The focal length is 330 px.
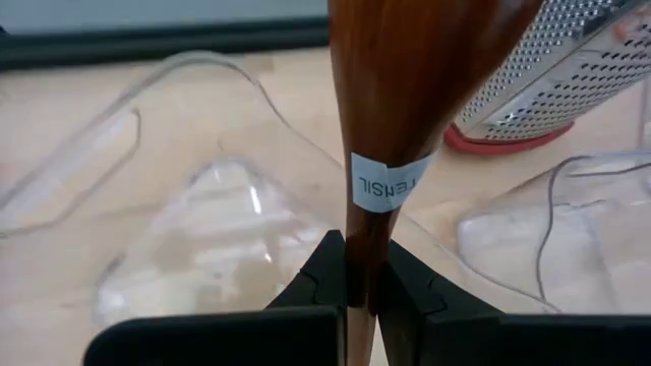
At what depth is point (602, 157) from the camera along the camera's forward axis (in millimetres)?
335

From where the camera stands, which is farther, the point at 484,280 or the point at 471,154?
the point at 471,154

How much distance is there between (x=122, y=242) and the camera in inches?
8.60

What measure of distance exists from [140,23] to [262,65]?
94mm

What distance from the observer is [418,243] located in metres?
0.266

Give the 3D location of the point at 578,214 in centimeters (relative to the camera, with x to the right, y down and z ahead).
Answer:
(23.8, 2.6, 31.0)

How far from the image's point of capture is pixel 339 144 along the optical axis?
0.888 ft

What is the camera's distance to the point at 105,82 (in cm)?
24.1

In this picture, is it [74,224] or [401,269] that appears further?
[74,224]

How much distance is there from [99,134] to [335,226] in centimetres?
18.2

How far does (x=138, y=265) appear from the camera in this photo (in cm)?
21.7

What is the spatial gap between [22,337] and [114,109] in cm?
15.4

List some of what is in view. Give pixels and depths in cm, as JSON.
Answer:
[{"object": "brown wooden spoon", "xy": [392, 92], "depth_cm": 5.6}]

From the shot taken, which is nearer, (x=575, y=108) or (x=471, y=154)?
(x=575, y=108)

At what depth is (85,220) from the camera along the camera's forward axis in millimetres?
216

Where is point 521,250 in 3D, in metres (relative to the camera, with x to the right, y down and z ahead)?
(0.169, 0.056, 0.286)

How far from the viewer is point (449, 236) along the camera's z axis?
0.899 ft

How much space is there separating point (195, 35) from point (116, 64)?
63mm
